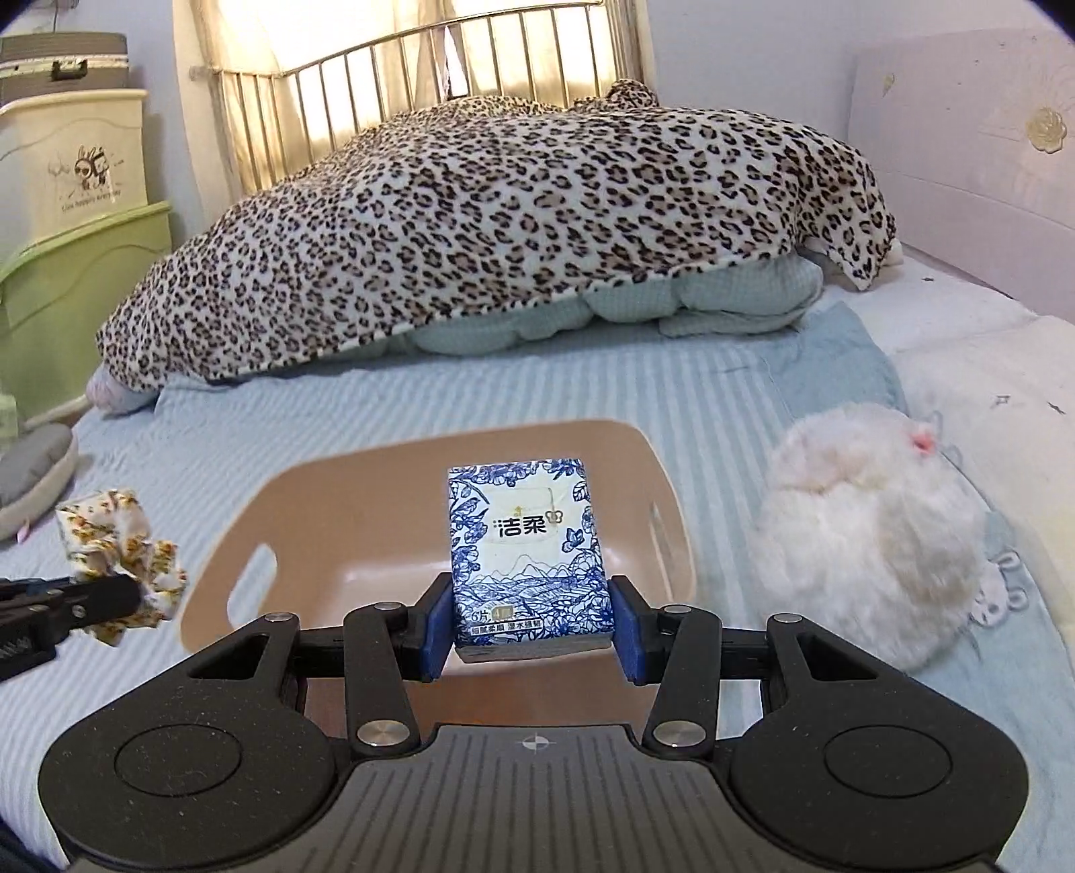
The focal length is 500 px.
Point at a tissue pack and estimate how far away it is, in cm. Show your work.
Location: (528, 557)
Endpoints: (451, 566), (601, 554)
Size in the image = √((601 - 451)² + (566 - 554)²) = 150 px
Physical size ≈ 4.1 cm
Depth = focal length · physical size / size in the image = 500 · 4.1 / 150 = 13.7 cm
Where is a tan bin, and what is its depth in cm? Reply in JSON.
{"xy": [325, 520], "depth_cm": 40.6}
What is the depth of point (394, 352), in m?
0.831
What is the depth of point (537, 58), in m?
1.434
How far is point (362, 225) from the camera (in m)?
0.688
